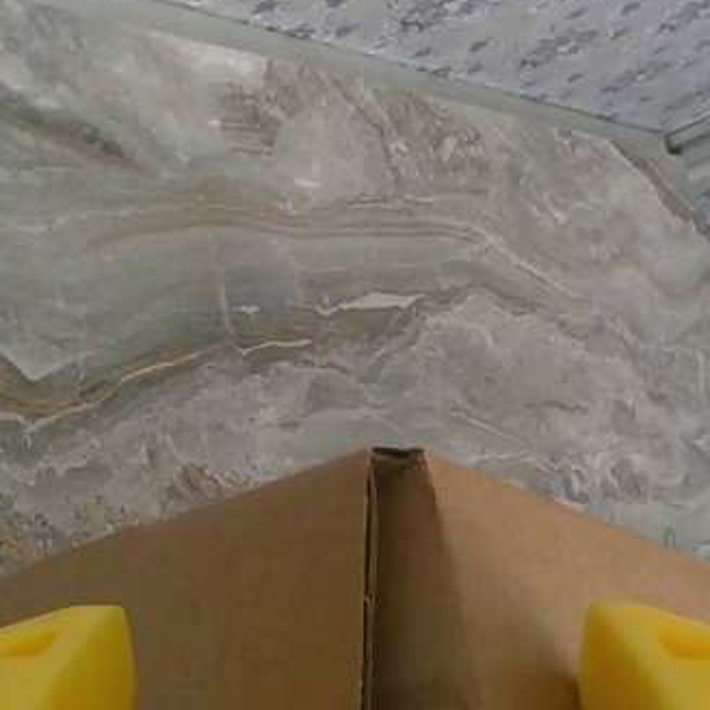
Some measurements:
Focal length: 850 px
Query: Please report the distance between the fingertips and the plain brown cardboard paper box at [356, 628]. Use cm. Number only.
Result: 0.4
